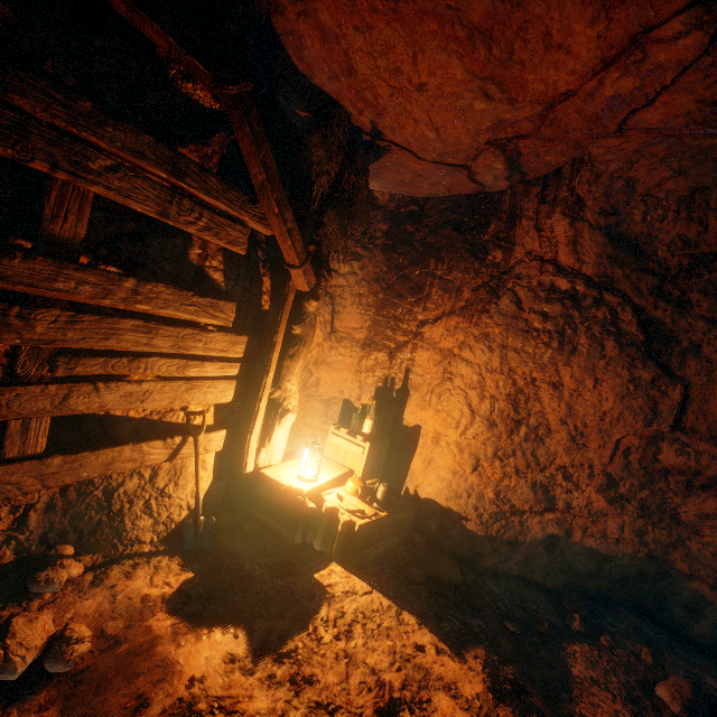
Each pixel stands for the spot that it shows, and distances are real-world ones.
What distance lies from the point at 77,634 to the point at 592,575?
4.96m

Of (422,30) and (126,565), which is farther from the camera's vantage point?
(126,565)

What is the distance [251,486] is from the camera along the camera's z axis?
4344 mm

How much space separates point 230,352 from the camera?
11.8 ft

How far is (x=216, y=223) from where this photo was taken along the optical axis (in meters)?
3.08

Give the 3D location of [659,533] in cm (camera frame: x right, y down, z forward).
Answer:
(337, 197, 402)

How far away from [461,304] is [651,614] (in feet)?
14.0

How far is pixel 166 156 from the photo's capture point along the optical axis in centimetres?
259

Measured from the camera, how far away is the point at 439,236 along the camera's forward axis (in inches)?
203

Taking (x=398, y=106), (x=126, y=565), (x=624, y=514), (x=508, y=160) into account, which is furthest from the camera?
(x=624, y=514)

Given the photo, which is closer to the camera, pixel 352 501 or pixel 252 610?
pixel 252 610

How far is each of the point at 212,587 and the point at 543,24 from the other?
4.60 metres

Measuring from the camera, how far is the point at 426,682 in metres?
2.55

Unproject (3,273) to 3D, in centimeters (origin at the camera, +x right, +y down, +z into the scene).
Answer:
(-199, -47, 201)

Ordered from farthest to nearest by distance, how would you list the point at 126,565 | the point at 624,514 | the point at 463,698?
the point at 624,514 > the point at 126,565 > the point at 463,698

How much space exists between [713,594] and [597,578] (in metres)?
1.07

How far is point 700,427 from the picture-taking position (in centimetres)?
372

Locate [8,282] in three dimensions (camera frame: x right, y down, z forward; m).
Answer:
(-1.99, -0.43, 2.04)

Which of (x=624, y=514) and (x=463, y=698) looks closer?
(x=463, y=698)

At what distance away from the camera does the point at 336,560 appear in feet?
12.0

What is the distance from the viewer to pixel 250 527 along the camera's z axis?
373cm

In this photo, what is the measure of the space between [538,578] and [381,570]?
201cm

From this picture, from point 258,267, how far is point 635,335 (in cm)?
417
